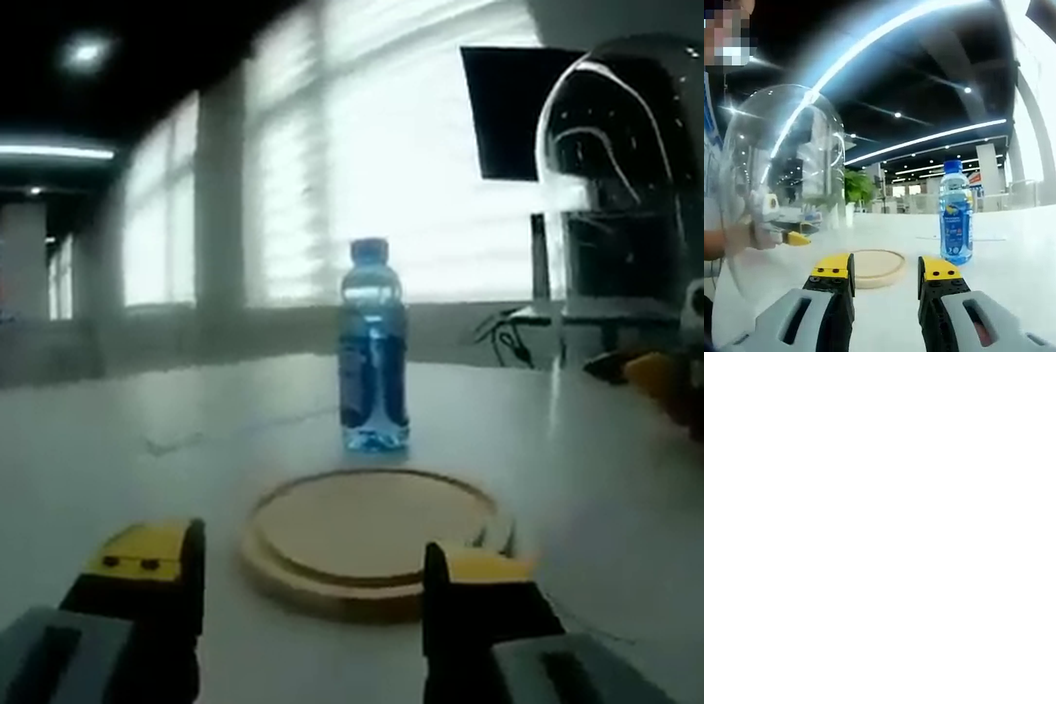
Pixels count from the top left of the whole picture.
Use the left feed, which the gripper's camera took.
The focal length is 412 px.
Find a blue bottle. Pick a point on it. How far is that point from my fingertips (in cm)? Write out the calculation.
Where the fingertips would meet: pixel (314, 514), depth ≈ 12.4 cm
Blue bottle: pixel (372, 356), depth ≈ 40.0 cm
Ahead = object depth - fingertip depth = 40.0 - 12.4 = 27.6 cm
Right of the fingertips ≈ 5.1 cm
Down from the fingertips ≈ -5.0 cm
Straight-line distance = √(ahead² + right² + down²) = √(27.6² + 5.1² + (-5.0)²) = 28.5 cm
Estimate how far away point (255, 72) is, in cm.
217.2
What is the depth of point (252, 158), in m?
2.26
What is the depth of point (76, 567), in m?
0.20
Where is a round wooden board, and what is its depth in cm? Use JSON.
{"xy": [368, 528], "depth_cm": 23.6}
